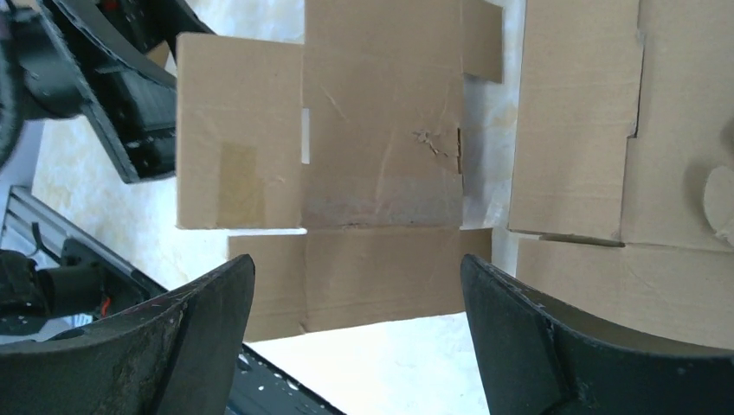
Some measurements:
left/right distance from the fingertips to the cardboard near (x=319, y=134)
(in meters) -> left 0.021 meters
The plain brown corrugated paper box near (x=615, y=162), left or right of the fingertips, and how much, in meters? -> right 0.144 meters
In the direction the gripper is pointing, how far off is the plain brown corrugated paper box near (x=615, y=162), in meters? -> 0.074 meters
